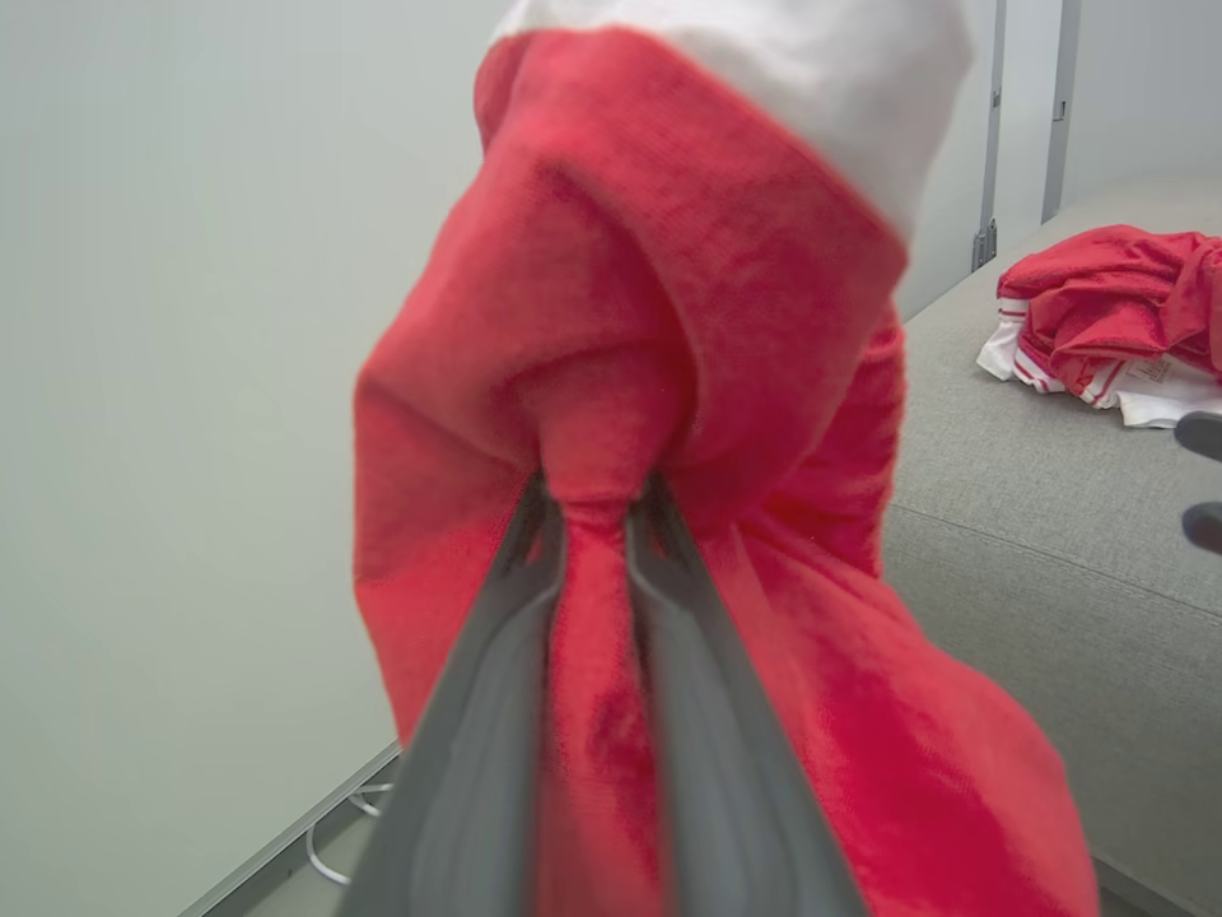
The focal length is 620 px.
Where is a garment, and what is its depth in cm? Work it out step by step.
Pixel: (1123, 307)
Edge pixels: (1141, 231), (1141, 426)
Size in pixels = 426 - 231 = 195 px
True size ≈ 13.8 cm
Depth = focal length · true size / size in pixels = 620 · 13.8 / 195 = 43.9 cm
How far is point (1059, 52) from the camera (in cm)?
121.7
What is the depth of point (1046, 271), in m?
0.478
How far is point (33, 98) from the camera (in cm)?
37.3
